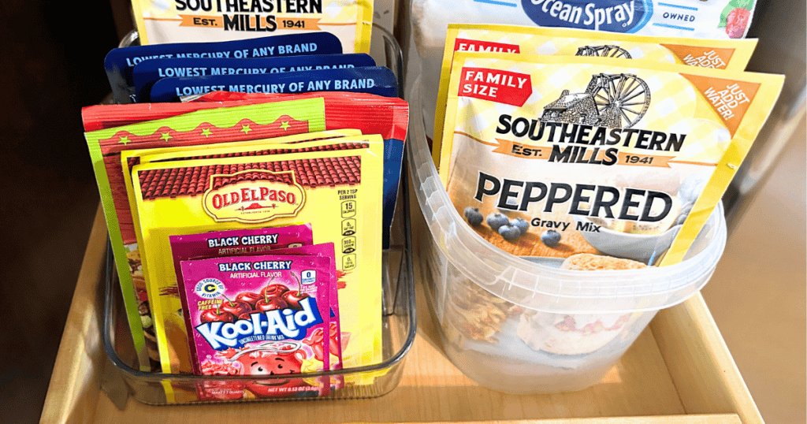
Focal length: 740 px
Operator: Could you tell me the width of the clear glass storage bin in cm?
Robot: around 18.3 centimetres
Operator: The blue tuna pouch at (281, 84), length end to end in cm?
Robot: around 12.3 centimetres
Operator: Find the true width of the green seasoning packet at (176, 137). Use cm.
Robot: around 9.6 centimetres
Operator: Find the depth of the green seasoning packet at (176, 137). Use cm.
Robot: around 34.5 centimetres
